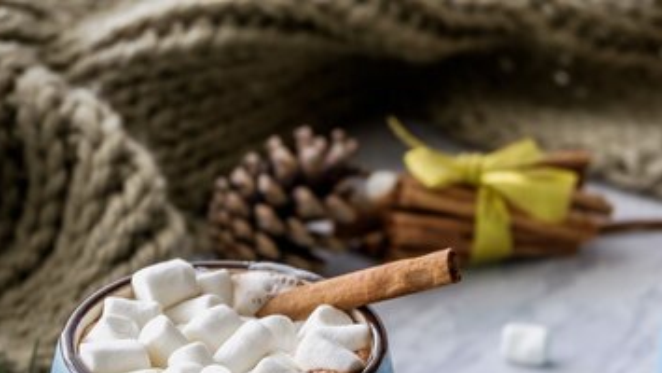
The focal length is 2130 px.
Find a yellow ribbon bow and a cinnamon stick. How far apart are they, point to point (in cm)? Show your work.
Yellow ribbon bow: at (495, 187), depth ~ 73.5 cm
Cinnamon stick: at (368, 286), depth ~ 52.3 cm
Difference in the image plane ~ 6.6 cm
Depth difference = 73.5 - 52.3 = 21.2 cm
Distance = sqrt(difference in the image plane**2 + depth difference**2) = sqrt(6.6**2 + 21.2**2) = 22.2 cm
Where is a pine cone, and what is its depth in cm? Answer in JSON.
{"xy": [288, 200], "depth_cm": 71.9}
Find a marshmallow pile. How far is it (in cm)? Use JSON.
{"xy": [217, 342], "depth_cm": 51.4}
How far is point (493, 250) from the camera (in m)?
0.75
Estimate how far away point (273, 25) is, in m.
0.75
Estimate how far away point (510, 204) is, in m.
0.74
